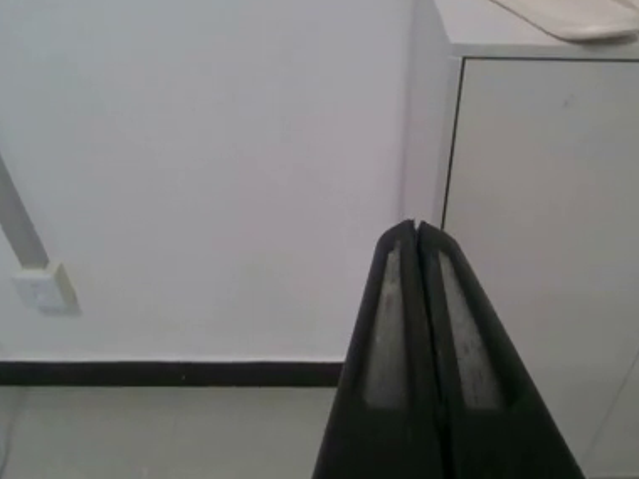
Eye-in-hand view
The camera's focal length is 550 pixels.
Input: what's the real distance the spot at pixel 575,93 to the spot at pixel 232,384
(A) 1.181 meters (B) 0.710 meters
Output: (B) 0.710 meters
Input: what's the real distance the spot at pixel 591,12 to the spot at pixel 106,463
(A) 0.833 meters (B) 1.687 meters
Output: (A) 0.833 meters
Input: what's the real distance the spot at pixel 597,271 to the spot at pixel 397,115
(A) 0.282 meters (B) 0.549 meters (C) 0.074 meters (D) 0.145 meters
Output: (A) 0.282 meters
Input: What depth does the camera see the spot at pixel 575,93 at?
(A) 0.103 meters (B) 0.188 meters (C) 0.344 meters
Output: (C) 0.344 meters
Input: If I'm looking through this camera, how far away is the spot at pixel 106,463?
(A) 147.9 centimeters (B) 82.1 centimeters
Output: (B) 82.1 centimeters
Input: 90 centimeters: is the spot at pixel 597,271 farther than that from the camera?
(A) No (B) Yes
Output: (A) No
